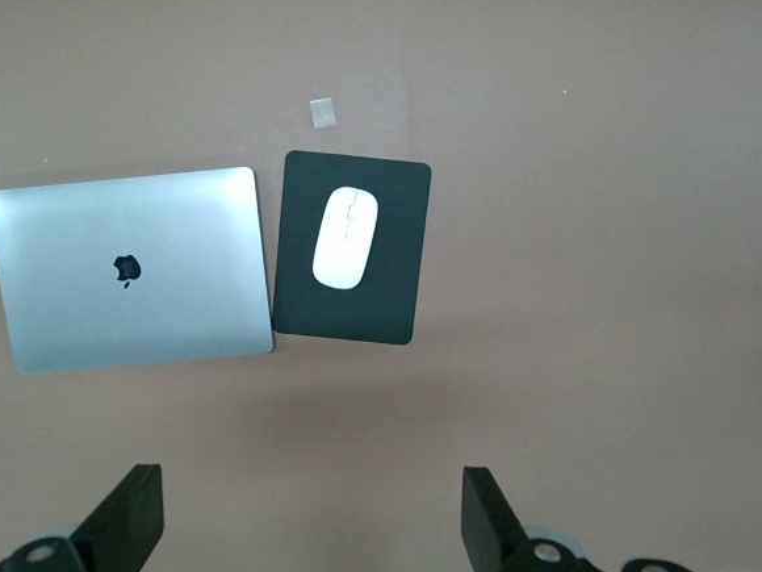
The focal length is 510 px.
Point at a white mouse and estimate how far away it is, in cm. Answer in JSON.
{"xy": [348, 224], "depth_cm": 56.7}
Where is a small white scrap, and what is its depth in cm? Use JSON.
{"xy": [322, 108], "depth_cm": 55.7}
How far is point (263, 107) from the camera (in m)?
0.557
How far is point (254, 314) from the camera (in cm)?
57.8
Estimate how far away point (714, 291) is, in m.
0.581
